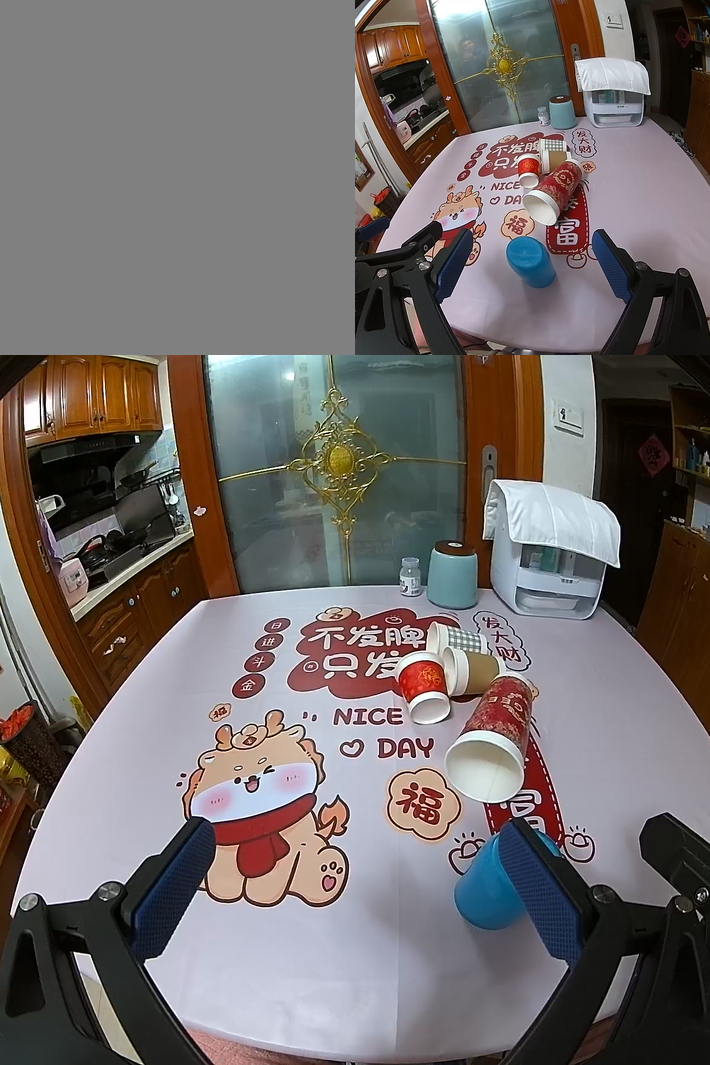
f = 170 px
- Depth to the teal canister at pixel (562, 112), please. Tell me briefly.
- About 67 centimeters from the camera.
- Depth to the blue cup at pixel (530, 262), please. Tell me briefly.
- About 21 centimeters from the camera.
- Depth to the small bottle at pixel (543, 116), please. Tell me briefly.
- About 76 centimeters from the camera.
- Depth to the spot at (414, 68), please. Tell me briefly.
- About 150 centimeters from the camera.
